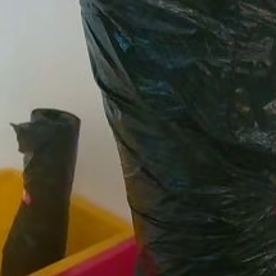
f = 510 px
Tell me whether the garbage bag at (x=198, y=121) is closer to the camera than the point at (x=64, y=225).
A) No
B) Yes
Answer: B
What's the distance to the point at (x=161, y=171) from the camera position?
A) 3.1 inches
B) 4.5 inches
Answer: B
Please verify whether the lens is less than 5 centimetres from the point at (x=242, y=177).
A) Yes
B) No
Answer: B
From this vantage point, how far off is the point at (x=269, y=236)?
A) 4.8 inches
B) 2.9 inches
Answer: A
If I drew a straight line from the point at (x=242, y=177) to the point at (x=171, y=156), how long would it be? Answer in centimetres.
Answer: 1.6 centimetres
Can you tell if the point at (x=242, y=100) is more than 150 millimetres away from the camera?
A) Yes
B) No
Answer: B
